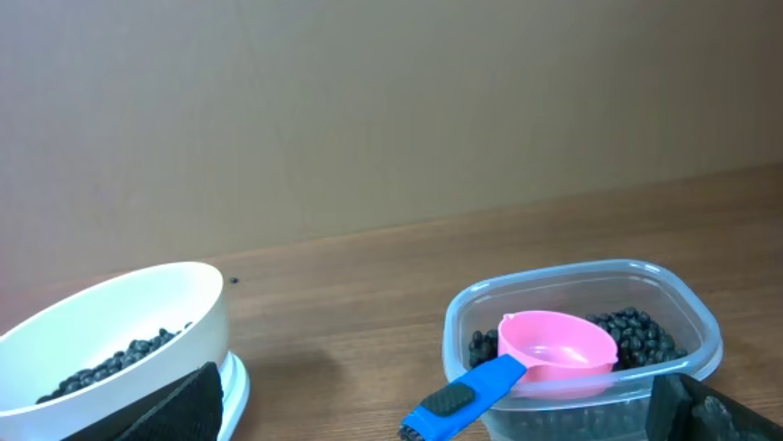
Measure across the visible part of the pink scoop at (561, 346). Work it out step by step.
Physical span ≈ 7.4 cm
Edges: (498, 346), (615, 346)
Span in pixels = 615 - 498 = 117 px
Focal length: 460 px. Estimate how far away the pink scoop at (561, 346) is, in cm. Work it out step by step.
Depth = focal length * physical span / span in pixels = 460 * 7.4 / 117 = 29.1 cm
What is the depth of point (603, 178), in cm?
60.4
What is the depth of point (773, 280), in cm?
39.1
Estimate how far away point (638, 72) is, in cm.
54.4
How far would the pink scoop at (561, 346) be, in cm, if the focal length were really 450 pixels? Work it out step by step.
Depth = focal length * physical span / span in pixels = 450 * 7.4 / 117 = 28.5 cm
